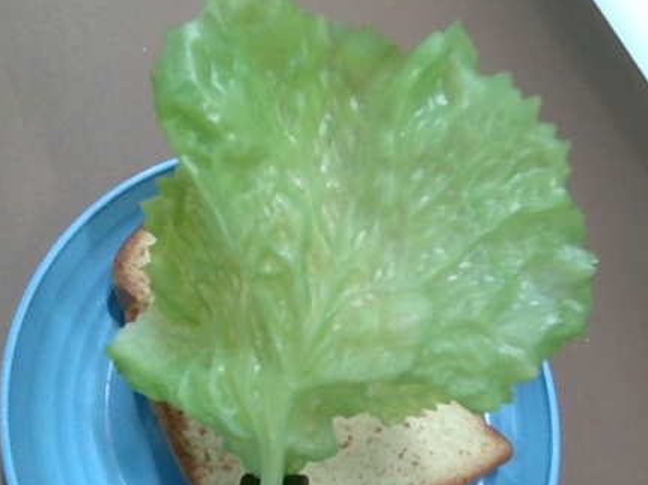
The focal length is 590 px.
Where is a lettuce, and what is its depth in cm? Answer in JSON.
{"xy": [366, 223], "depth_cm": 13.0}
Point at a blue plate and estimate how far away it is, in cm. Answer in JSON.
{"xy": [95, 482], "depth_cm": 18.6}
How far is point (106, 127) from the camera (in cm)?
25.5
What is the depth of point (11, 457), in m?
0.173
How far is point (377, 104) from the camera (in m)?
0.130
